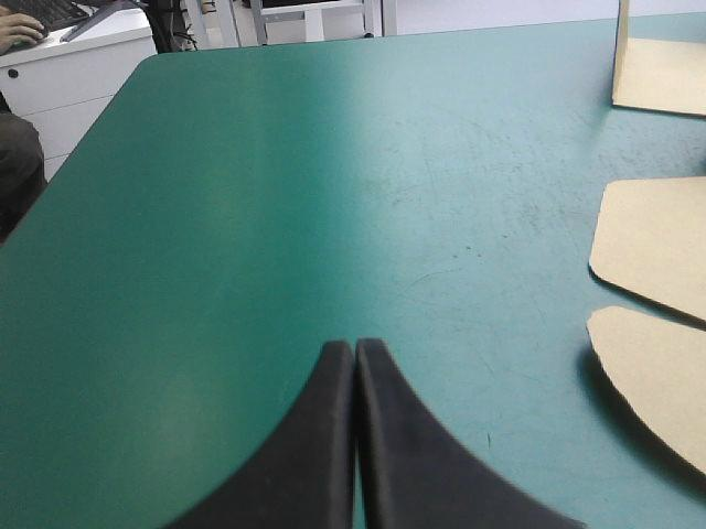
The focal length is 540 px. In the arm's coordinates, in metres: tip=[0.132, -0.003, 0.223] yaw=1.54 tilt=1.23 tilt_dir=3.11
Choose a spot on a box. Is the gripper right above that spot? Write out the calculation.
Box: at (651, 236)
Going straight down, the gripper lands: below the picture
Error right in the picture ≈ 0.212 m
Error up in the picture ≈ 0.220 m
Picture right, in the arm's axes = (cos(yaw), sin(yaw)) = (cos(1.54), sin(1.54)) = (0.031, 1.000)
Picture up, in the arm's axes = (-sin(yaw), cos(yaw)) = (-1.000, 0.031)
Move = error right × picture right + error up × picture up = 0.212 × (0.031, 1.000) + 0.220 × (-1.000, 0.031) = (-0.213, 0.219) m
Goal = tip + move = (0.132, -0.003) + (-0.213, 0.219) = (-0.081, 0.216) m
Length of the move = √((-0.213)² + 0.219²) = 0.305 m
Lined up (within 0.02 m)? 0.305 ≥ 0.02, so no
